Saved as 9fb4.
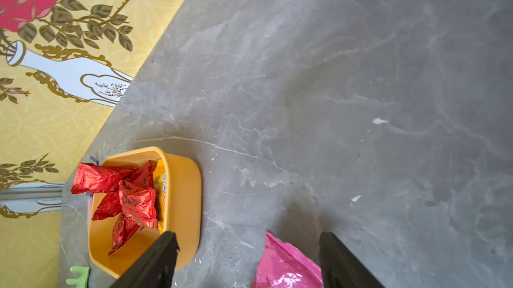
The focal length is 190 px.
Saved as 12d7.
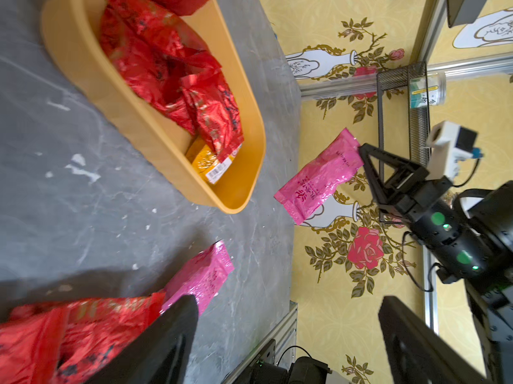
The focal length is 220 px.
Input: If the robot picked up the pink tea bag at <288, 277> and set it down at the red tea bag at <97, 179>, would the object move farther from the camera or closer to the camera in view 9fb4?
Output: Farther
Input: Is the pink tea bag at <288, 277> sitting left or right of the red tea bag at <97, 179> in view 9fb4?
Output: Right
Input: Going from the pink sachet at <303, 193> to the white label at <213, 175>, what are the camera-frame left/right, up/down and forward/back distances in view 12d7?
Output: 125 millimeters left / 25 millimeters up / 3 millimeters back
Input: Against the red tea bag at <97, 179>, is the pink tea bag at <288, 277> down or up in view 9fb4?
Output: Down
